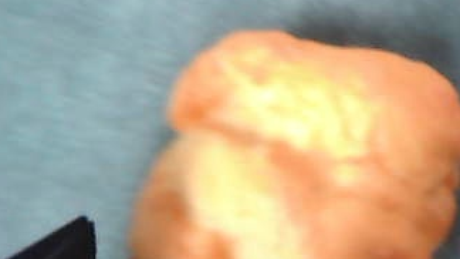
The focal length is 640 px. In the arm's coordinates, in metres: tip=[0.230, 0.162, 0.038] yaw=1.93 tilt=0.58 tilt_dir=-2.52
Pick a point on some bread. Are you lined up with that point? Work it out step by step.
Bread: at (294, 242)
Spot straight below the gripper: (296, 236)
Gap right in the picture ≈ 0.003 m
Gap up in the picture ≈ 0.000 m
Picture right, in the arm's axes = (cos(yaw), sin(yaw)) = (cos(1.93), sin(1.93)) = (-0.352, 0.936)
Picture up, in the arm's axes = (-sin(yaw), cos(yaw)) = (-0.936, -0.352)
Move = gap right × picture right + gap up × picture up = 0.003 × (-0.352, 0.936) + 0.000 × (-0.936, -0.352) = (-0.001, 0.003) m
Goal = tip + move = (0.230, 0.162) + (-0.001, 0.003) = (0.229, 0.165) m
Distance to move = √((-0.001)² + 0.003²) = 0.003 m
Lined up (within 0.02 m)? 0.003 < 0.02, so yes
